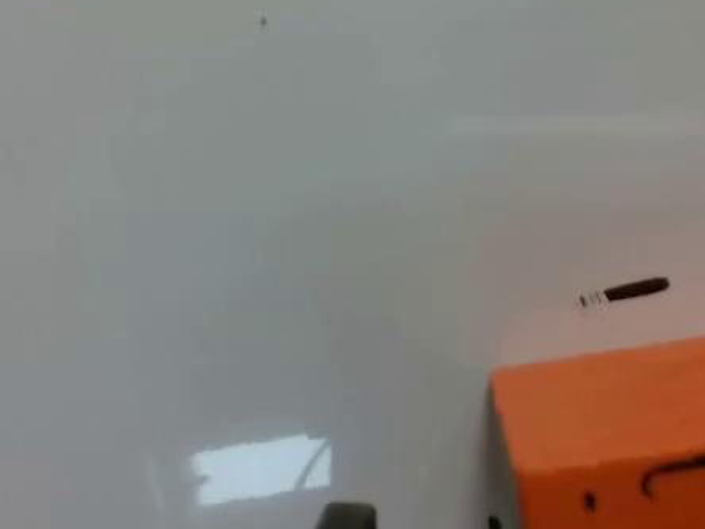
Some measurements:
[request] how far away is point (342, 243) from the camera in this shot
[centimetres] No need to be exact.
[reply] Close to 15 cm.
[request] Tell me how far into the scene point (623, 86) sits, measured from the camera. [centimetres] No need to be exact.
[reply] Approximately 14 cm.
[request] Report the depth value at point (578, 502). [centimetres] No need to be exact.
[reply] It's 10 cm away.
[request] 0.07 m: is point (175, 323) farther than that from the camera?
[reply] Yes
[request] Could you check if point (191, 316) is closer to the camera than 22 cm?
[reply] Yes
